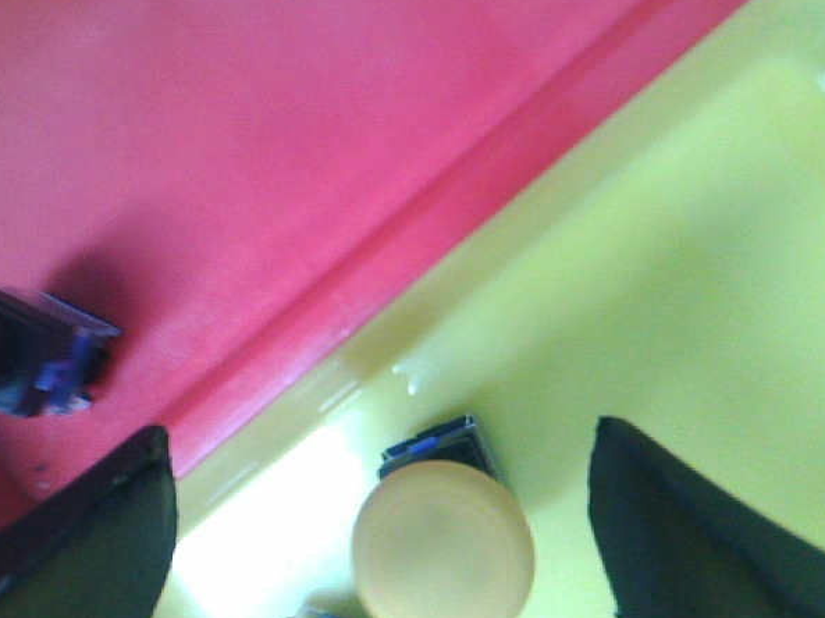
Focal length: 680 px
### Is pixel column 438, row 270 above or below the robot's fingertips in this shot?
In the shot, pixel column 438, row 270 is above the robot's fingertips.

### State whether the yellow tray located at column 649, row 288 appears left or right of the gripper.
From what I can see, right.

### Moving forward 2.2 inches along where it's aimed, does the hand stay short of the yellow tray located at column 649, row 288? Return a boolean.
true

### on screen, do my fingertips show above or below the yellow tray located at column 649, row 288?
In the camera image, the fingertips are below the yellow tray located at column 649, row 288.

